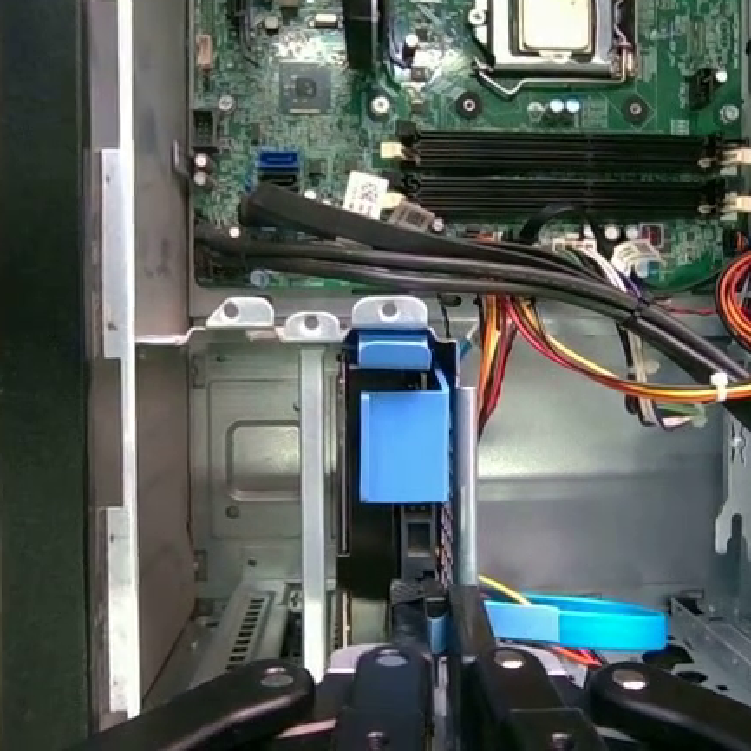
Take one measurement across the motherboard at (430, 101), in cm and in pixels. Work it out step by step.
Actual span ≈ 24.4 cm
Endpoints: (193, 101), (739, 101)
Apparent span = 739 − 193 = 546 px
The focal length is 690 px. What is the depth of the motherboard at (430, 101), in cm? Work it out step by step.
Distance from the camera = focal length × actual span / apparent span = 690 × 24.4 / 546 = 30.8 cm
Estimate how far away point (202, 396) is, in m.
0.31
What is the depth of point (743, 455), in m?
0.27
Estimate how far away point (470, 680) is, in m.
0.11
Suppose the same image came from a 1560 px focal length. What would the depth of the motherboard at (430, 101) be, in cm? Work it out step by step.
Distance from the camera = focal length × actual span / apparent span = 1560 × 24.4 / 546 = 69.7 cm
